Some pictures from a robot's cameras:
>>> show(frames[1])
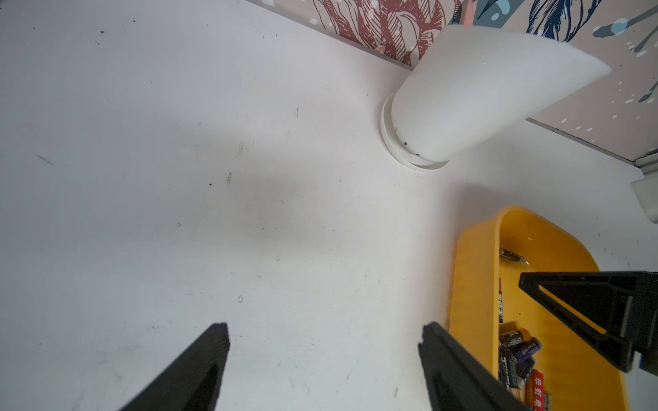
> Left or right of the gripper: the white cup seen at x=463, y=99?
Right.
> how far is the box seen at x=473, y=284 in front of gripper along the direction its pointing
Around 115 millimetres.
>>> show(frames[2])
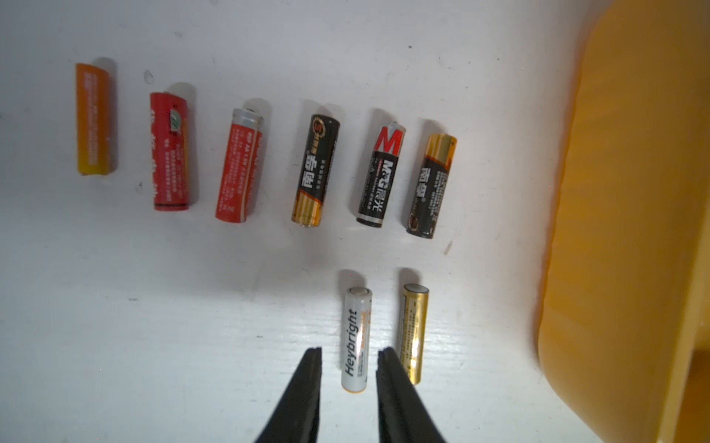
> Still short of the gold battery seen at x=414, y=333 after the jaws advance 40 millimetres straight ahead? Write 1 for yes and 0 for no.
0
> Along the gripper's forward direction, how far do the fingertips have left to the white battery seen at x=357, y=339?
Around 24 millimetres.
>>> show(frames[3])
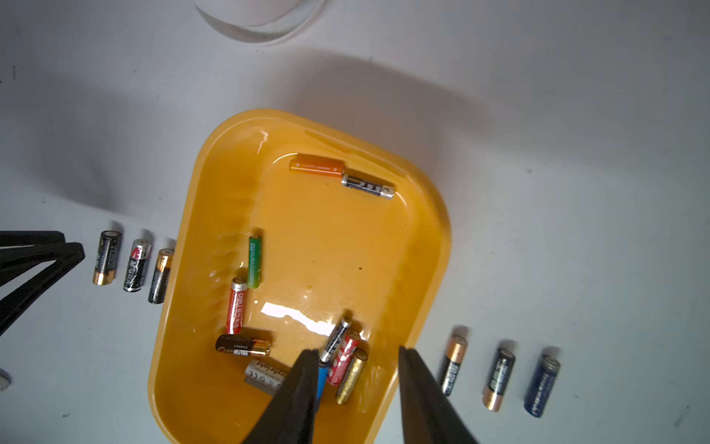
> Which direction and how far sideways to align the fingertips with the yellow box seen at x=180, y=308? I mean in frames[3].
Left by 124 millimetres.
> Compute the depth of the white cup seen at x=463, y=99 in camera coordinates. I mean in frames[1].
Around 218 millimetres.
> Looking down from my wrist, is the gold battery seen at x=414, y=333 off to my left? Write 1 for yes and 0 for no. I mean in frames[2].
0
